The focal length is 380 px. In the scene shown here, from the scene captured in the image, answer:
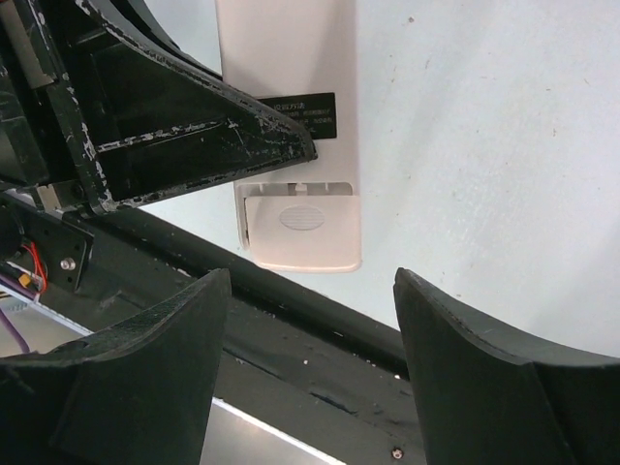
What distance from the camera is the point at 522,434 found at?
0.063m

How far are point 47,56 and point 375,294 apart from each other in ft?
0.970

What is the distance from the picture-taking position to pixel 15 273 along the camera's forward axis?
1.430 feet

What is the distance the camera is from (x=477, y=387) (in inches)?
2.97

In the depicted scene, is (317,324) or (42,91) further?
(317,324)

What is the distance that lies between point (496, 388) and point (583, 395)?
0.020m

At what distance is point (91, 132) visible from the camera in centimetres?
14.2

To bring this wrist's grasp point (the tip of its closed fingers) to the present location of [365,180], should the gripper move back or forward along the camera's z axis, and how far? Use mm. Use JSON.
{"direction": "forward", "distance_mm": 186}

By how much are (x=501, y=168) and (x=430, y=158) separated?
2.28 inches

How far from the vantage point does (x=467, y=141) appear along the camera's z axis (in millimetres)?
314

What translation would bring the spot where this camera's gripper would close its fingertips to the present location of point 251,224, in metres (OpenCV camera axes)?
(-0.026, -0.021, 0.014)

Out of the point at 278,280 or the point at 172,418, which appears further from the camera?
the point at 278,280

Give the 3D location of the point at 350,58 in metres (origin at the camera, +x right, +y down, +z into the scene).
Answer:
(0.013, -0.065, 0.138)

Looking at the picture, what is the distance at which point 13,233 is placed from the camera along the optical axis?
0.393 meters

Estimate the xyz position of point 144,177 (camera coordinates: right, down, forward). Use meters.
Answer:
(-0.069, -0.023, 0.154)

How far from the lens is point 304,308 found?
375mm

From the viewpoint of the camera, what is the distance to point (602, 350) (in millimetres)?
325

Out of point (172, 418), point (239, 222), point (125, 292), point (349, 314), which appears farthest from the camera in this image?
point (125, 292)

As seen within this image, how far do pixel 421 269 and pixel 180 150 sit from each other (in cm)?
25.5

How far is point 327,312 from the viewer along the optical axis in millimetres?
370

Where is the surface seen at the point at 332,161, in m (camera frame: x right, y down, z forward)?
(0.007, -0.029, 0.150)

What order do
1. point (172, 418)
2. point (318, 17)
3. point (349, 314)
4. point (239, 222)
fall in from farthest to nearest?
point (349, 314), point (239, 222), point (318, 17), point (172, 418)

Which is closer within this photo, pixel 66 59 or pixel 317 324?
pixel 66 59

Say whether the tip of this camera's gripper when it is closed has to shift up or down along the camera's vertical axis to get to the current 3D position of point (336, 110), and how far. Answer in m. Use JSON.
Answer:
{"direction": "up", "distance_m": 0.064}

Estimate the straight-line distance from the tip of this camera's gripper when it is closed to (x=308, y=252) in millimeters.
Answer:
16

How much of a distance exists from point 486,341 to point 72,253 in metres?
0.438

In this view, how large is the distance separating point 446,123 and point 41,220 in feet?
1.376
